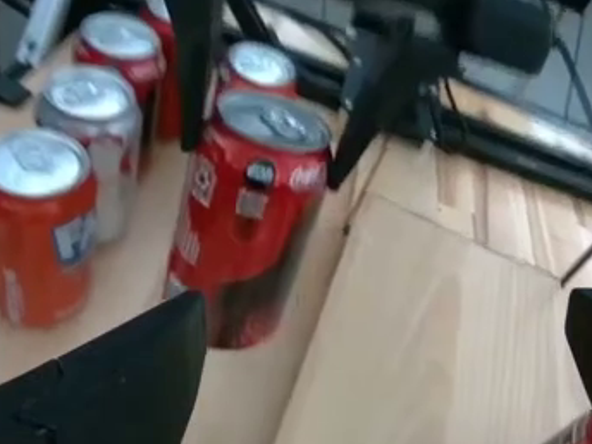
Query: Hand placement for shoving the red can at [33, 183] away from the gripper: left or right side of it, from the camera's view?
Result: Right
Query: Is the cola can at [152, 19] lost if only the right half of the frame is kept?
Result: Yes
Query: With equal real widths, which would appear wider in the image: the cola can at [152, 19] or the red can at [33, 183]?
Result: The red can
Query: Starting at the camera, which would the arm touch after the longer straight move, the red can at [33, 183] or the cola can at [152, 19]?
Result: The cola can
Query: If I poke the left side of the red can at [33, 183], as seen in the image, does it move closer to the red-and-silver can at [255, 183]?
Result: Yes
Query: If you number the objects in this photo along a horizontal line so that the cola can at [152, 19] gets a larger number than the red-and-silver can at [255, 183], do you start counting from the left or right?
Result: Right
